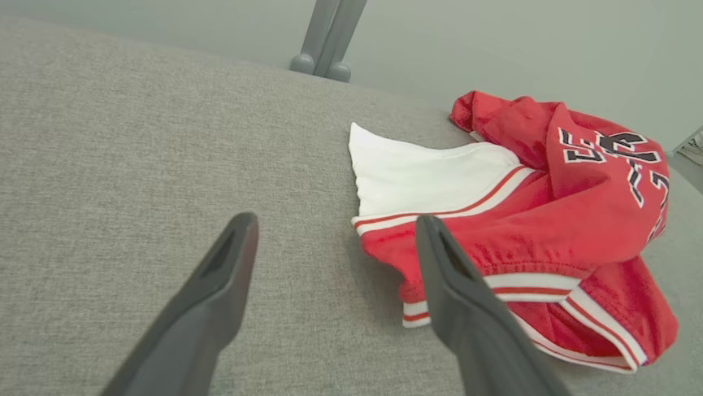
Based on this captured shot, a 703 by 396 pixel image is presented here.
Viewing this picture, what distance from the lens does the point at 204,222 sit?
0.680 ft

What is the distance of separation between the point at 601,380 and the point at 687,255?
0.829 feet

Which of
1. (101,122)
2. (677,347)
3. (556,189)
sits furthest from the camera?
(677,347)

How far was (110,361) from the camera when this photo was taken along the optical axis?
0.489 ft

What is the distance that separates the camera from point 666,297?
0.335m

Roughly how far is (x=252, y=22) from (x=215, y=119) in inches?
15.55

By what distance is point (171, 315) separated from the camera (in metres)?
0.070

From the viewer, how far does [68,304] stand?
15.6cm

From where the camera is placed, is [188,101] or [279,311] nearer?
[279,311]

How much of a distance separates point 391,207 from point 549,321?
117mm

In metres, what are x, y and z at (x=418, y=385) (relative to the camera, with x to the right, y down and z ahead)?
(0.033, 0.092, 0.194)

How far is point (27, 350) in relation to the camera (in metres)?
0.140

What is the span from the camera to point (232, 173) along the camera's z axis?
0.238m

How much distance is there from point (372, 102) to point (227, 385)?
11.28 inches

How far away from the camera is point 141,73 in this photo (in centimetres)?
27.7

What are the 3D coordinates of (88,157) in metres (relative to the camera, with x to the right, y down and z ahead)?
(-0.145, -0.023, 0.207)

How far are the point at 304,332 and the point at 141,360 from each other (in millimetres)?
133

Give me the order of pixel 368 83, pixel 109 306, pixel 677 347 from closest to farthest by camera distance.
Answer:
pixel 109 306
pixel 677 347
pixel 368 83

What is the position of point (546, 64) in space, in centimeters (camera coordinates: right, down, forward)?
(36.9, -25.3, 77.4)

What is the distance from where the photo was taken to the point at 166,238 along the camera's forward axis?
0.192 m

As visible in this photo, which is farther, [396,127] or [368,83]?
[368,83]

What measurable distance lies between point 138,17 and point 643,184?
623 mm

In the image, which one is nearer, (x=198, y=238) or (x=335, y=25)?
(x=198, y=238)
